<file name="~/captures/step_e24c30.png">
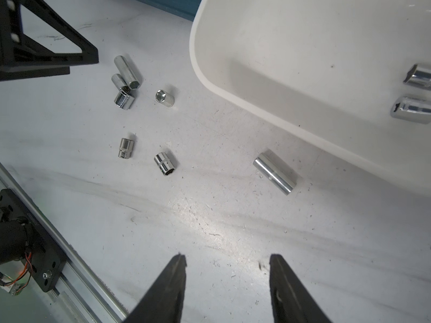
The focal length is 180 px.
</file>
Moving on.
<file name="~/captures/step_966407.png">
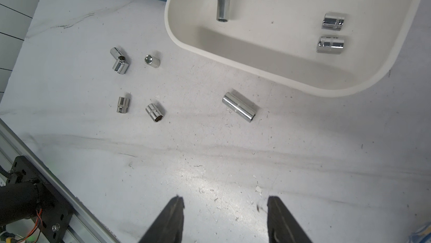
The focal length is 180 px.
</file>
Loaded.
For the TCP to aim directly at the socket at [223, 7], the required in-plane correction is 0.6 cm left and 9.3 cm up.
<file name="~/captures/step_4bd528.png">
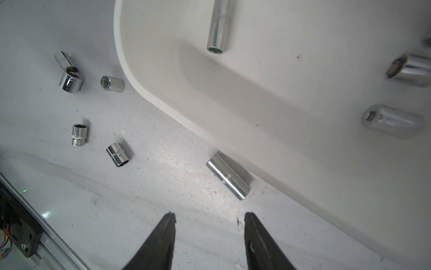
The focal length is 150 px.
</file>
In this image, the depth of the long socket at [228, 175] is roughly 15.7 cm.
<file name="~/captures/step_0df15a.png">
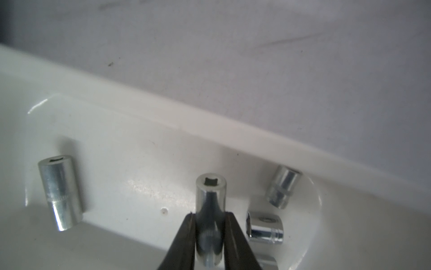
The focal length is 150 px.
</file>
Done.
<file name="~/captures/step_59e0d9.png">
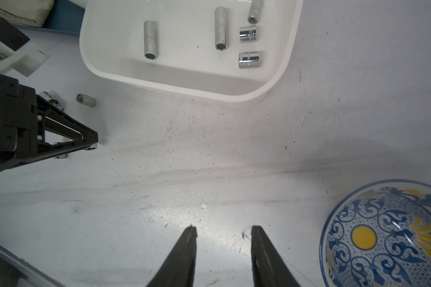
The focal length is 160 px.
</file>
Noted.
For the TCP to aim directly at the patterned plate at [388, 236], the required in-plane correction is 16.9 cm right and 6.6 cm down.
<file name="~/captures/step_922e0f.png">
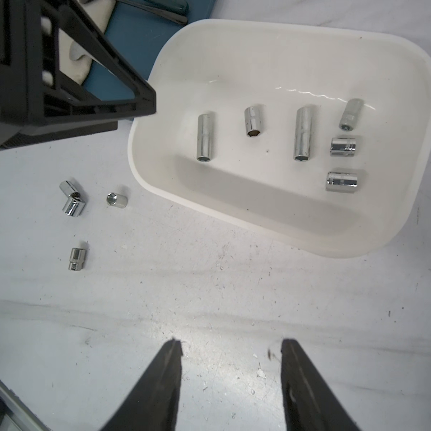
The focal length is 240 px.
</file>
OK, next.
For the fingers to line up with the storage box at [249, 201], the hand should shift 1.6 cm right.
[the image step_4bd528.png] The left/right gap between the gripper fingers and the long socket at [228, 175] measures 1.8 cm right.
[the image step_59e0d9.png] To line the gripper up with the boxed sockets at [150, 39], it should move 11.2 cm left and 11.0 cm up.
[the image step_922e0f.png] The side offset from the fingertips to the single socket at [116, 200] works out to 14.4 cm left.
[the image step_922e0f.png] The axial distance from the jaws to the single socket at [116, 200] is 21.0 cm.
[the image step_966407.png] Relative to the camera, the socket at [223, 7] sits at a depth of 24.3 cm.
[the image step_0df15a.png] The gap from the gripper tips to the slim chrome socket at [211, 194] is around 3.0 cm.
